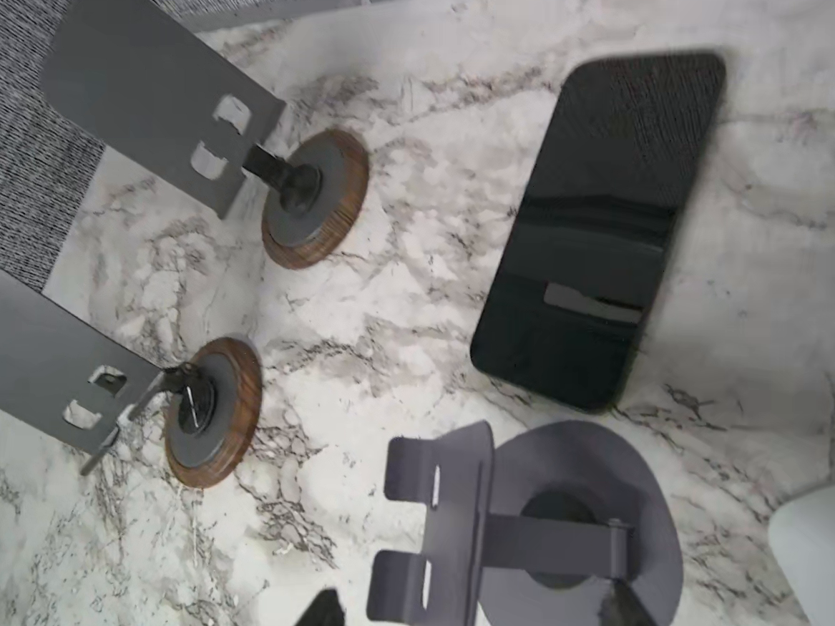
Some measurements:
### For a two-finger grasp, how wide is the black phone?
The black phone: about 70 mm.

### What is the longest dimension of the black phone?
I'd put the black phone at 147 mm.

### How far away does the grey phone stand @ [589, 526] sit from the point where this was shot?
That's 159 mm.

